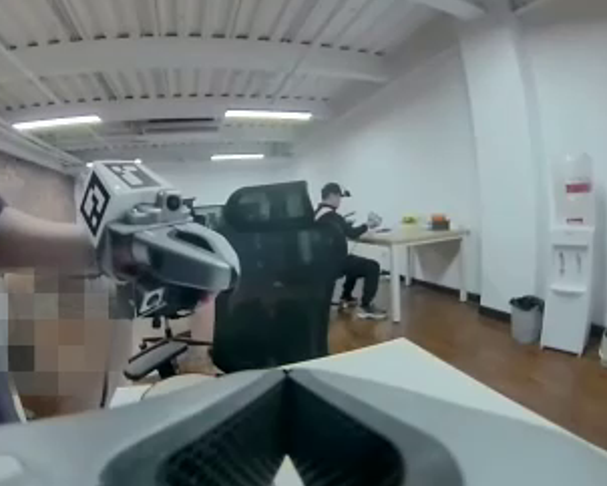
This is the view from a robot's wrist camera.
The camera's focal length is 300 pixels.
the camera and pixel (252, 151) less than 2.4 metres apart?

nope

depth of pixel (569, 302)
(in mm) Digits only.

1608

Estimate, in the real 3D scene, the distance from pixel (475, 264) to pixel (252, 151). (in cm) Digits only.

387

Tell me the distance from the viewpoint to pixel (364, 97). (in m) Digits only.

4.08

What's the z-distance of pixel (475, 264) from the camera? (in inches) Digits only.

110

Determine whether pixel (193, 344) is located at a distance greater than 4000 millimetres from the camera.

nope

